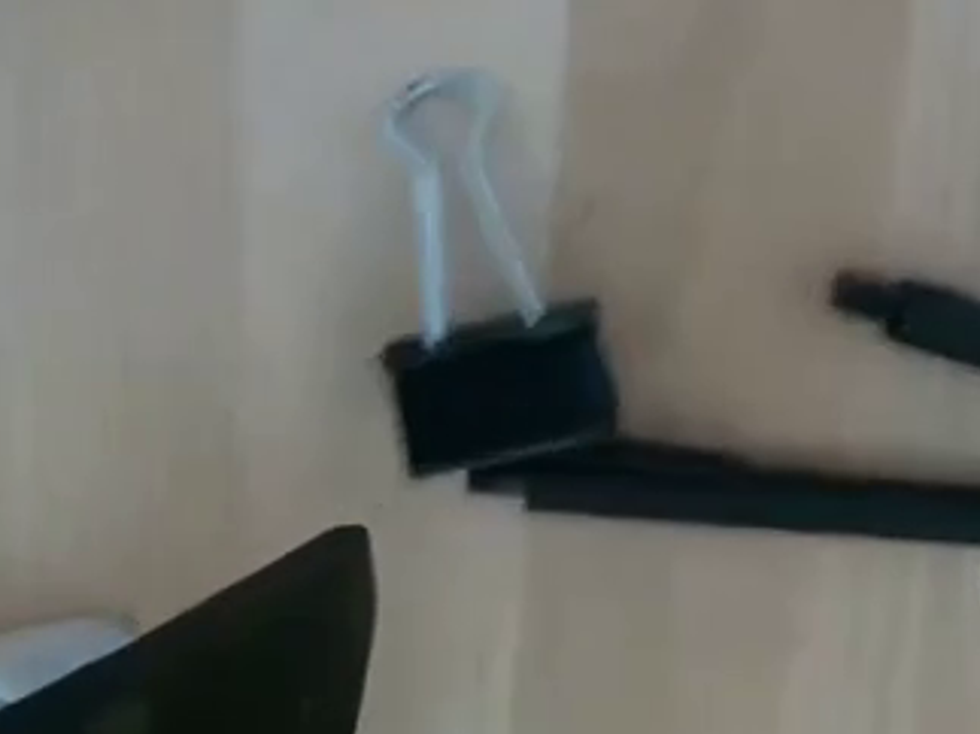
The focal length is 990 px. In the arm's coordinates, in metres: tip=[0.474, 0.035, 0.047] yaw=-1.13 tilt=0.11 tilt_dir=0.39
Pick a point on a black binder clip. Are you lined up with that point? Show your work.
Black binder clip: at (505, 389)
Going straight down, the gripper lands at: (649, 433)
Error right in the image ≈ -0.021 m
Error up in the image ≈ 0.009 m
Image right, in the arm's axes = (cos(yaw), sin(yaw)) = (cos(-1.13), sin(-1.13)) = (0.427, -0.904)
Image up, in the arm's axes = (-sin(yaw), cos(yaw)) = (0.904, 0.427)
Move = error right * image right + error up * image up = -0.021 * (0.427, -0.904) + 0.009 * (0.904, 0.427) = (-0.001, 0.023) m
Target = tip + move = (0.474, 0.035) + (-0.001, 0.023) = (0.473, 0.058) m
Distance to move = sqrt((-0.001)^2 + 0.023^2) = 0.023 m
Lined up (within 0.02 m)? 0.023 >= 0.02, so no
